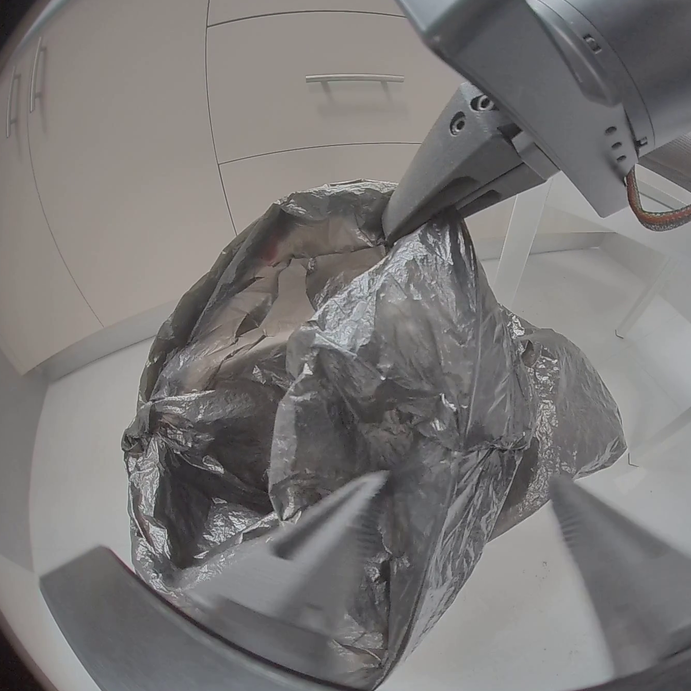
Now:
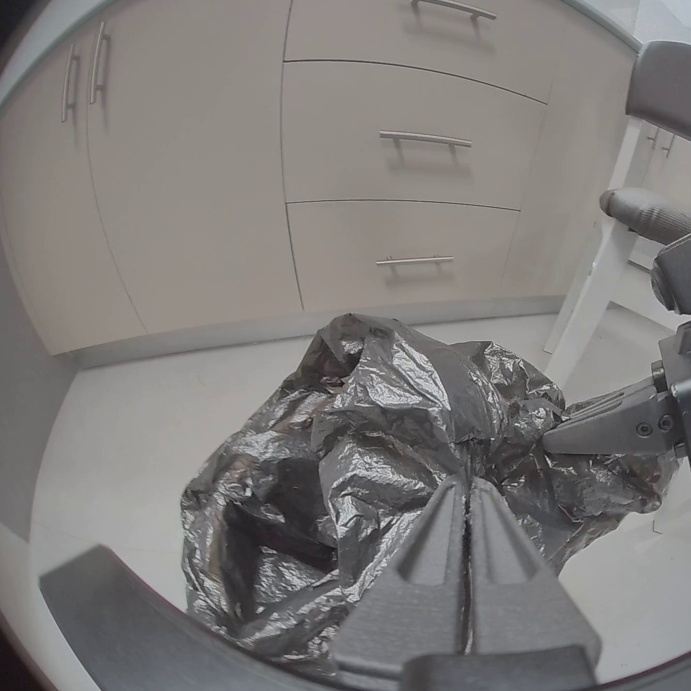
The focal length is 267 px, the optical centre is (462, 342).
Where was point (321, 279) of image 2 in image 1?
hidden
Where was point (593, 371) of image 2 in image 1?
[557, 309]
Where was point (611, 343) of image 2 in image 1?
[576, 283]
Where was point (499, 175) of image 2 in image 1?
[438, 110]
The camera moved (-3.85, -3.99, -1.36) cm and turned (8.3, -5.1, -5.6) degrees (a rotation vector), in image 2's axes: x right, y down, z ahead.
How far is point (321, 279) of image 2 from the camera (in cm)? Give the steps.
Match in image 1: hidden, so can't triangulate
Depth ≈ 47.2 cm
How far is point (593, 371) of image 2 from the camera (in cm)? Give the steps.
Match in image 1: (557, 309)
Lens distortion: too large to triangulate
Depth ≈ 70.2 cm
